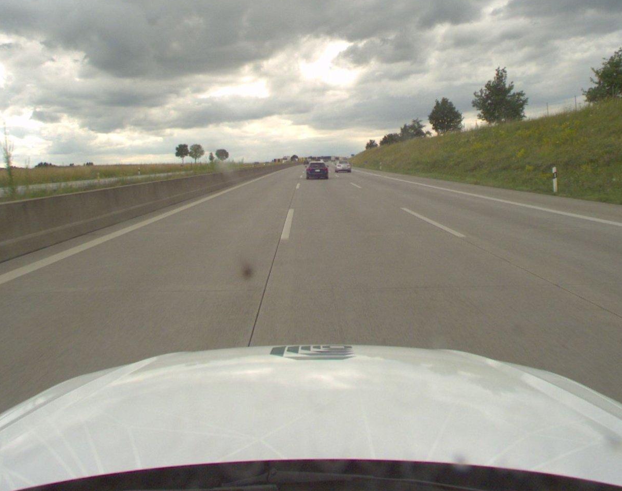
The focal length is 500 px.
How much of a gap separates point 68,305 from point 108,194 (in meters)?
7.71

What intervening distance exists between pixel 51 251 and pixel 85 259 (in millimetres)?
1184

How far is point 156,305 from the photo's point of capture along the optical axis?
17.7ft

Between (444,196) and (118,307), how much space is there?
52.5 feet

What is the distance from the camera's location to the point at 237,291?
6.03 m

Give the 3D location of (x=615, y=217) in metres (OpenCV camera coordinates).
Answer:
(7.38, -0.72, 12.33)

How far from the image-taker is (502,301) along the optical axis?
544 cm

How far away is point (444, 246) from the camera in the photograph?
8746 mm

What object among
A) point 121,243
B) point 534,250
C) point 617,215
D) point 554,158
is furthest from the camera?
point 554,158

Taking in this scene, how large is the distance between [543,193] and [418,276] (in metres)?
16.3

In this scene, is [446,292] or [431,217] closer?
[446,292]

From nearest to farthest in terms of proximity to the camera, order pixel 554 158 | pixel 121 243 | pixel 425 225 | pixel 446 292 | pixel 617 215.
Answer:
pixel 446 292, pixel 121 243, pixel 425 225, pixel 617 215, pixel 554 158

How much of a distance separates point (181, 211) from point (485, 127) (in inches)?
1979

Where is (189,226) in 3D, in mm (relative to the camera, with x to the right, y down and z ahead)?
(-2859, -484, 11873)

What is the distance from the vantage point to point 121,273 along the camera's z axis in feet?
23.0

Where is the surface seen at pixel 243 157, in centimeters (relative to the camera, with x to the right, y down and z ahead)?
(-564, -732, 4124)

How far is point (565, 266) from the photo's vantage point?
23.0 feet

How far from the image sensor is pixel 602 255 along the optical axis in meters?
7.75

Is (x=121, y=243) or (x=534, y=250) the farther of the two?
(x=121, y=243)

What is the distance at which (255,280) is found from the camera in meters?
6.42

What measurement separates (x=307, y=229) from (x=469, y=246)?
3610 mm

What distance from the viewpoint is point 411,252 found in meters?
8.23

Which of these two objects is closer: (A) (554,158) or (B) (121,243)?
(B) (121,243)
